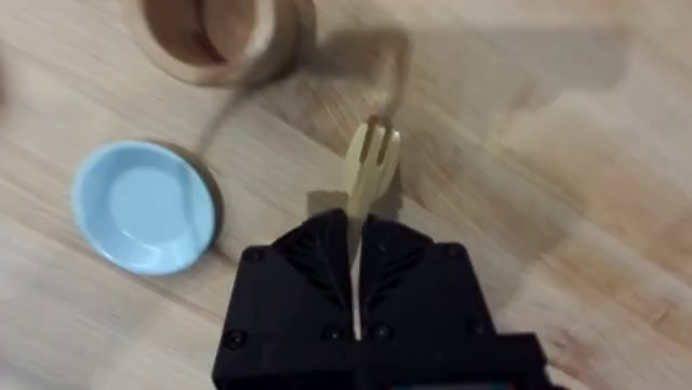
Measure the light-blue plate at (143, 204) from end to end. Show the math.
True size ≈ 8.0 cm
Endpoints: (91, 155), (196, 260)
Size in the image = √((196 − 91)² + (260 − 155)²) = 148 px
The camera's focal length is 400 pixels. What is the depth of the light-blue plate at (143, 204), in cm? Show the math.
Distance = focal length × true size ÷ size in the image = 400 × 8.0 ÷ 148 = 21.6 cm
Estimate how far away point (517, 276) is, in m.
0.246
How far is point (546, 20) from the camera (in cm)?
20.1
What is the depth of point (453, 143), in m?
0.221
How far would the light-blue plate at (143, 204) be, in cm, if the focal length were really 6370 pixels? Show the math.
Distance = focal length × true size ÷ size in the image = 6370 × 8.0 ÷ 148 = 344.3 cm
